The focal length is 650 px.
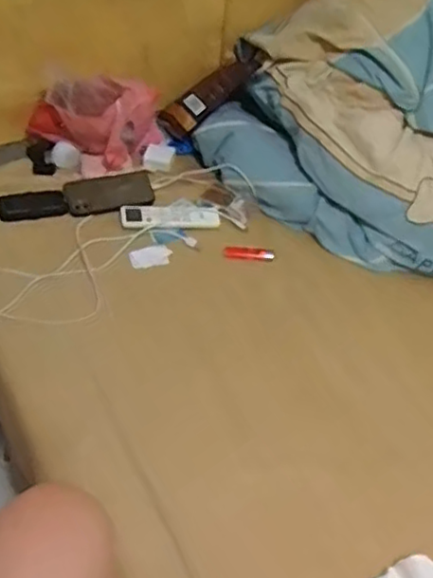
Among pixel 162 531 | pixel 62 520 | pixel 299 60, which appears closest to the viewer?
pixel 62 520

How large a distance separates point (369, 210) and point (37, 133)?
58.0cm

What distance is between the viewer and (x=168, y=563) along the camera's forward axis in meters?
0.716

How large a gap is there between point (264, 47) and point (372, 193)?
328 mm

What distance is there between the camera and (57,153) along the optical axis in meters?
1.145

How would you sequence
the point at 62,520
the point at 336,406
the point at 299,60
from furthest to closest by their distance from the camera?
the point at 299,60, the point at 336,406, the point at 62,520

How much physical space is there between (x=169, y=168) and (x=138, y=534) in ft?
2.175

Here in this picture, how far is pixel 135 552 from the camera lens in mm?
692

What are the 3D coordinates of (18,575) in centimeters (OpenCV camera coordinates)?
(-17.8, 25.8, 58.7)

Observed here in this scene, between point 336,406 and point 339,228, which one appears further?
point 339,228

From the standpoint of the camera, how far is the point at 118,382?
0.918m

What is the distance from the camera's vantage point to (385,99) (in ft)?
3.451

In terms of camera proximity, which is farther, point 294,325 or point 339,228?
point 339,228

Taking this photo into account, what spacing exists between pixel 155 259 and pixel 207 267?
3.30 inches

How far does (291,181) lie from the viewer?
1.095 metres

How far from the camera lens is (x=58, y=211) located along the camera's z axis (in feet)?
3.507

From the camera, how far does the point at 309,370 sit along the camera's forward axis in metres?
0.915

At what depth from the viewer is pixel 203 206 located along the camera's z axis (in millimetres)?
1117

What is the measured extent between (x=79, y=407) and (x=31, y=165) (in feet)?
1.538

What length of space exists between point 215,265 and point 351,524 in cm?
44.7

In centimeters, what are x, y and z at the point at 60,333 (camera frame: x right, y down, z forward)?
(-22.3, 6.4, 93.6)

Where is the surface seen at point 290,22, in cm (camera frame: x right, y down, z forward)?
(13.1, -47.0, 116.1)

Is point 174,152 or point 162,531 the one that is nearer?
point 162,531
